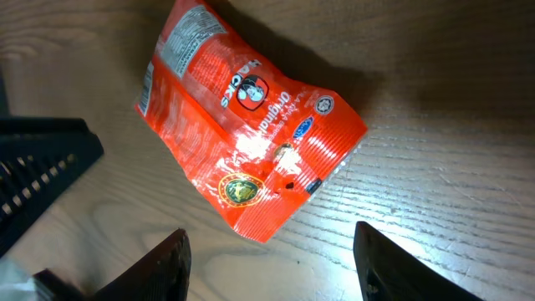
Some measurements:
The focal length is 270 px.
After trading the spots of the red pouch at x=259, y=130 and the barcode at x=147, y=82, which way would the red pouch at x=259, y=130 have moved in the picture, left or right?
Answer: left
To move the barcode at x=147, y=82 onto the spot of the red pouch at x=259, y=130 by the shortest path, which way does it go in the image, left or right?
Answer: right
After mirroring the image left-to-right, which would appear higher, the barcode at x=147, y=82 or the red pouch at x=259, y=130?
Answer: the barcode
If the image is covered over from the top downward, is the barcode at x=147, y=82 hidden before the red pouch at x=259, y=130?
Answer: yes
